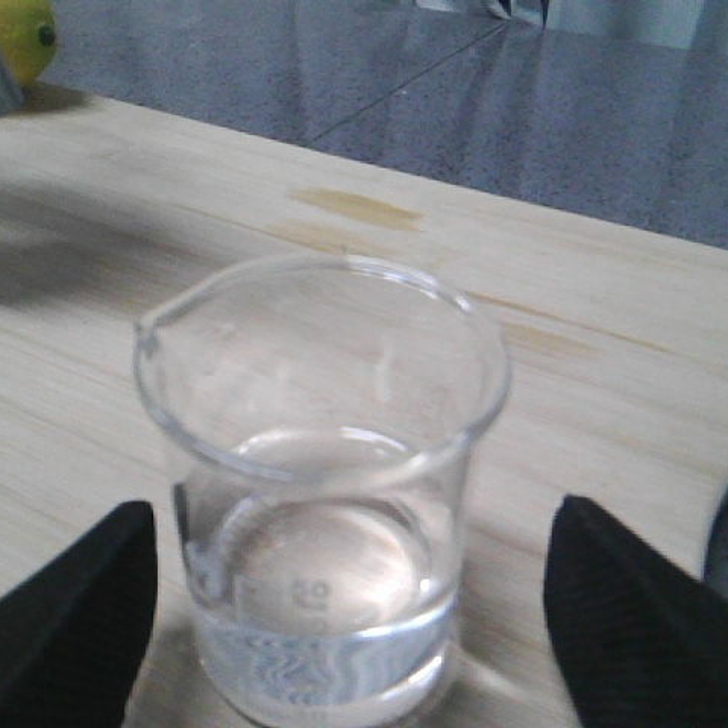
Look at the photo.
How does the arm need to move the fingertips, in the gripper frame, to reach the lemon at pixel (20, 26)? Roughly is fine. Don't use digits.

left: one hundred forty-one millimetres, up: eighty-seven millimetres, forward: two hundred forty-three millimetres

